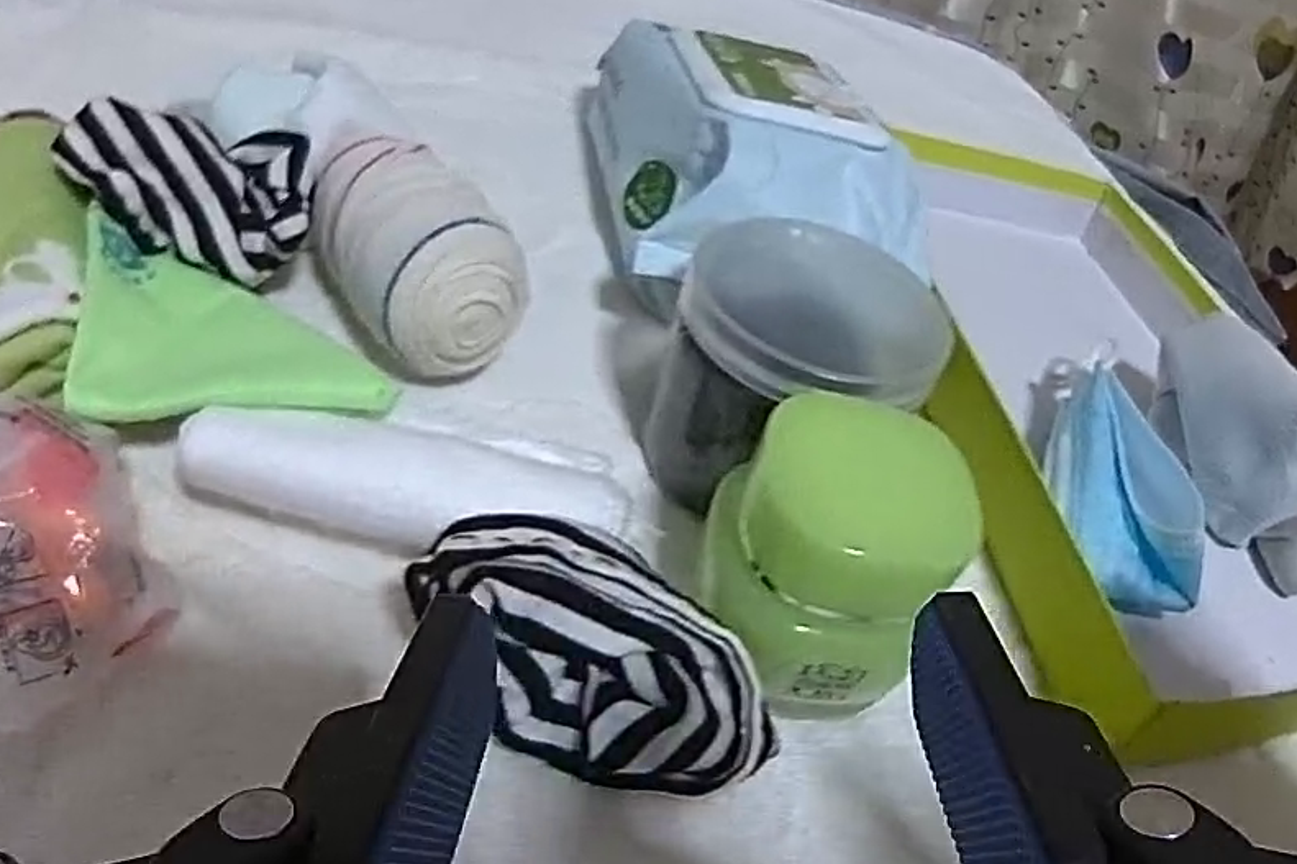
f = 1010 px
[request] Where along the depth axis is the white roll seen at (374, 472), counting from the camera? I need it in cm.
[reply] ~21.1 cm
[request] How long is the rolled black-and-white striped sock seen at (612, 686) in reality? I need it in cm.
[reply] ~7.7 cm
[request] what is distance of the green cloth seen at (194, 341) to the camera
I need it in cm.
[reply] ~22.1 cm
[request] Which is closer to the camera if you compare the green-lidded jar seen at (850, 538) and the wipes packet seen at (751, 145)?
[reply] the green-lidded jar
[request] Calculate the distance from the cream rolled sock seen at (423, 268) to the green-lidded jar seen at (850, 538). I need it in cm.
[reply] ~12.5 cm
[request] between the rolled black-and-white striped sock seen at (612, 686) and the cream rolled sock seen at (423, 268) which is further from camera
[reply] the cream rolled sock
